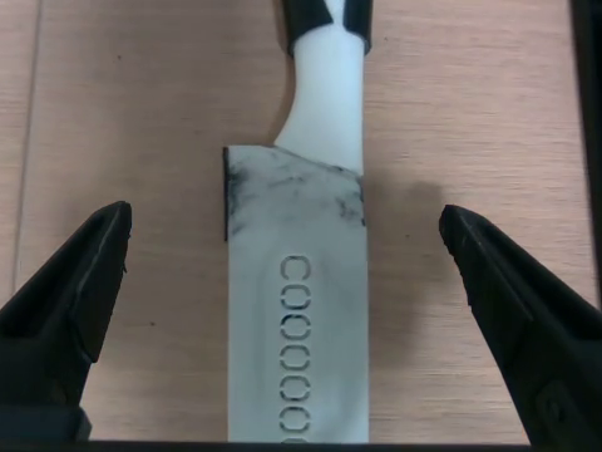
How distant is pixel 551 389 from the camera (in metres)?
0.09

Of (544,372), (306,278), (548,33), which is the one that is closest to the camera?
(544,372)

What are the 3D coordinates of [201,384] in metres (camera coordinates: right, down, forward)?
(-0.036, 0.056, 0.143)

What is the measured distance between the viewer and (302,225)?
137 mm

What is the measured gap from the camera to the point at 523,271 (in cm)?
10.3

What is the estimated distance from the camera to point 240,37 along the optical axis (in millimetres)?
170

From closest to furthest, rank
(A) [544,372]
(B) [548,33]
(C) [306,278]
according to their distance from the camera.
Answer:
(A) [544,372], (C) [306,278], (B) [548,33]

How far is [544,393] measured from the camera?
0.285 ft

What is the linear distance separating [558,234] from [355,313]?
91 mm

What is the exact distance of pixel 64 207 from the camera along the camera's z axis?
14.9 centimetres

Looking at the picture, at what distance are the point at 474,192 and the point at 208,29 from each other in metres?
0.13

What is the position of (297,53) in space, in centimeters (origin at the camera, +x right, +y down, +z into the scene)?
(-0.2, -6.3, 15.2)

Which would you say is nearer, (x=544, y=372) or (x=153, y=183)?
(x=544, y=372)

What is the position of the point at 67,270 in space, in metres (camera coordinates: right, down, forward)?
(-0.055, 0.011, 0.092)

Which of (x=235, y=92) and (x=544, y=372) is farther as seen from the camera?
(x=235, y=92)

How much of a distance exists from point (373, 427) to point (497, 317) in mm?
70

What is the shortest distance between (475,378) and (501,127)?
9.9 centimetres

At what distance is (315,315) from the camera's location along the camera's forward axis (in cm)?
13.4

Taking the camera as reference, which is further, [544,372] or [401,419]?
[401,419]

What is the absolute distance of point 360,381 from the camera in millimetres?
136

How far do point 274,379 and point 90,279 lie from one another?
0.223 feet

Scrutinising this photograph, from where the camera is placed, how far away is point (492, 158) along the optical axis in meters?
0.17

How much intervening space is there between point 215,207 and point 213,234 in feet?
0.03
